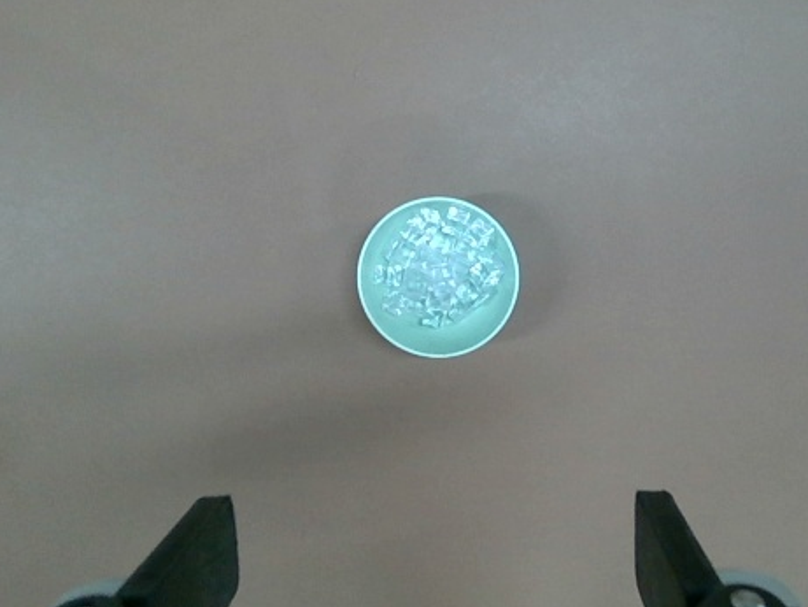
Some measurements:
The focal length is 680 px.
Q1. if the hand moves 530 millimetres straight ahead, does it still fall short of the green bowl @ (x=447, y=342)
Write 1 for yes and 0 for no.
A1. 0

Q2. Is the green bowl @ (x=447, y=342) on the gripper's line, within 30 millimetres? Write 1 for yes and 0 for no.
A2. 0

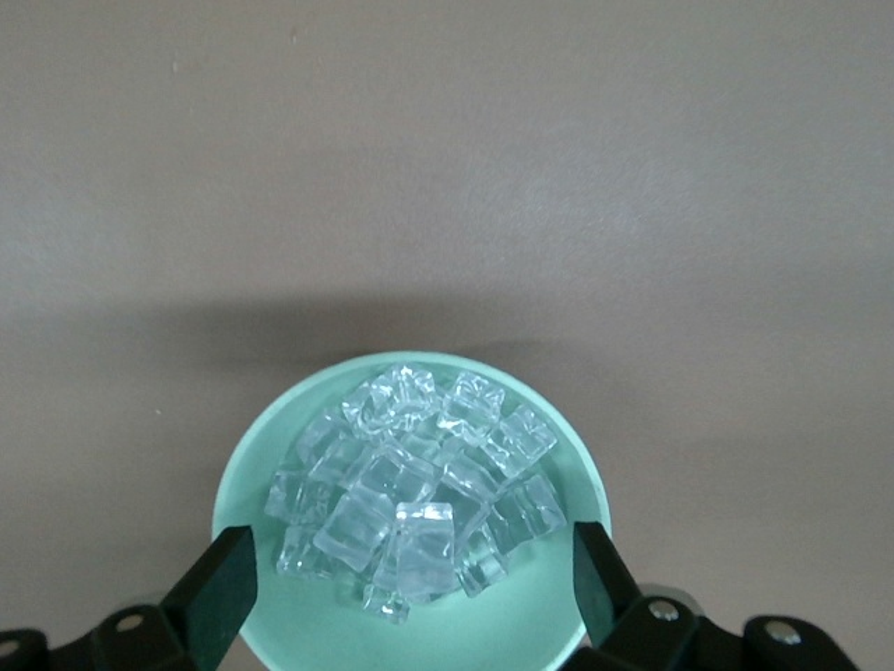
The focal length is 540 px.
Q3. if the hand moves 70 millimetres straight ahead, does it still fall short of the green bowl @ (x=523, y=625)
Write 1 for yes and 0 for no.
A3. 0

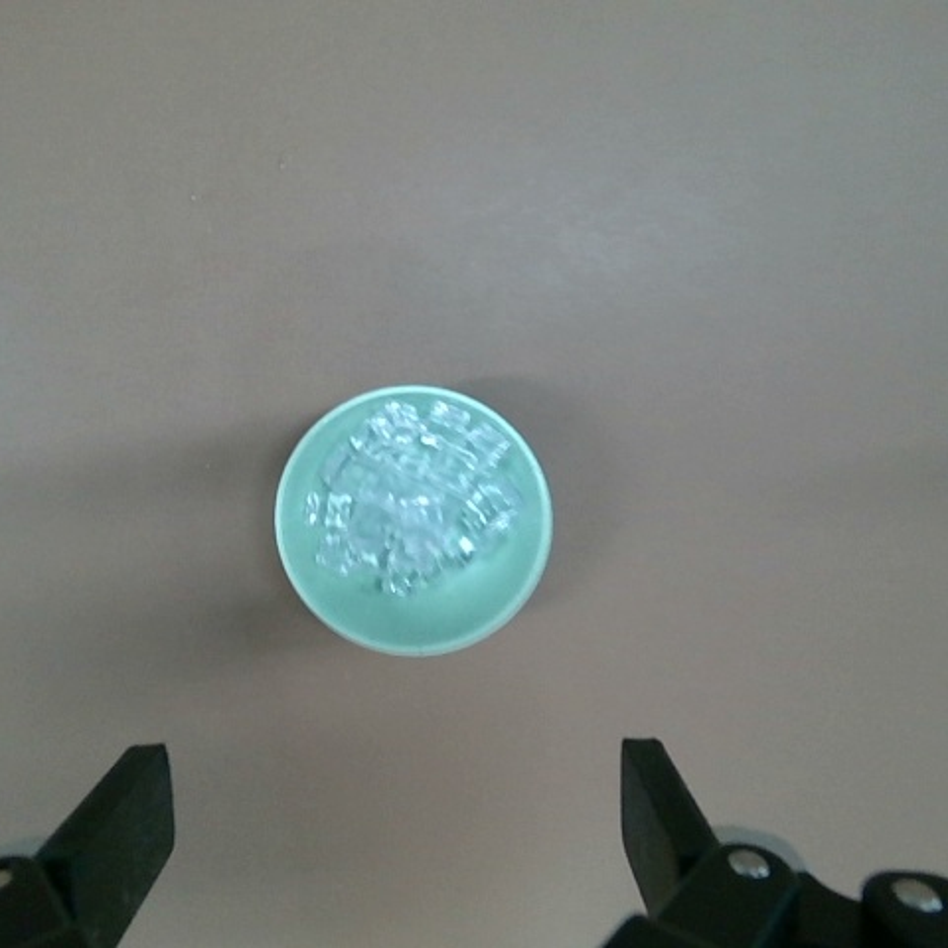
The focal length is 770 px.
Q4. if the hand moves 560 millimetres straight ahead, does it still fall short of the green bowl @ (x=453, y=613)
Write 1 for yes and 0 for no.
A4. 0

